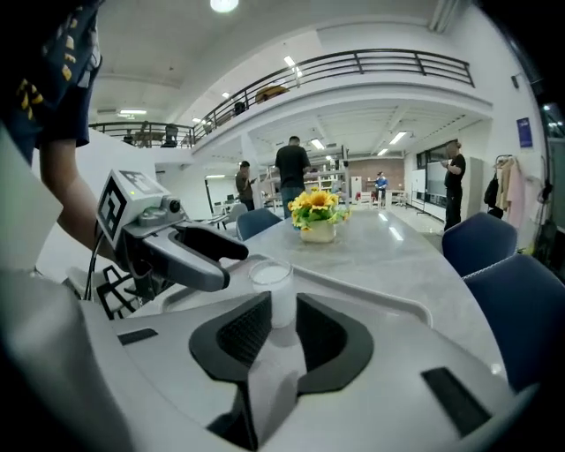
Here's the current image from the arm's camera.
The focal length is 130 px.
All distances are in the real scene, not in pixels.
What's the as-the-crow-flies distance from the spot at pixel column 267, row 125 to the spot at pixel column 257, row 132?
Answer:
~39.8 centimetres
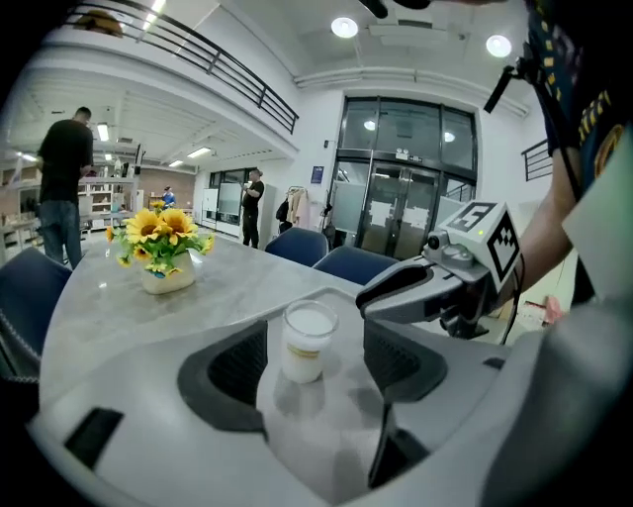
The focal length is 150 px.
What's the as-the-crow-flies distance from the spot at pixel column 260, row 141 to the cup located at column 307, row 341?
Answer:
~370.3 centimetres
